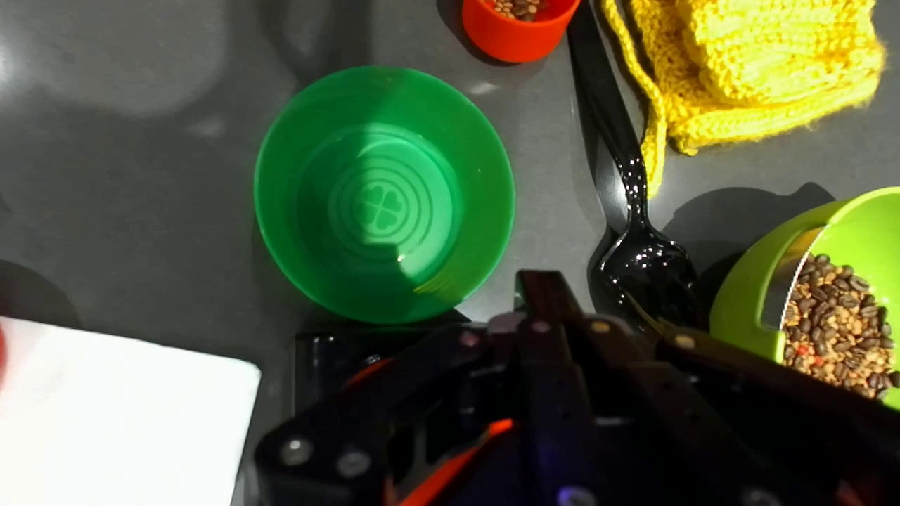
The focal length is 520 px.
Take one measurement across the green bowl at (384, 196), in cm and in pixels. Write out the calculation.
Physical size: about 12.0 cm
Edge pixels: (254, 189), (514, 201)
Size in the image = sqrt((514 - 254)^2 + (201 - 189)^2) = 260 px
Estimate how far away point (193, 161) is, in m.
0.261
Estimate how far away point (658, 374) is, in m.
0.101
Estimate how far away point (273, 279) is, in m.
0.266
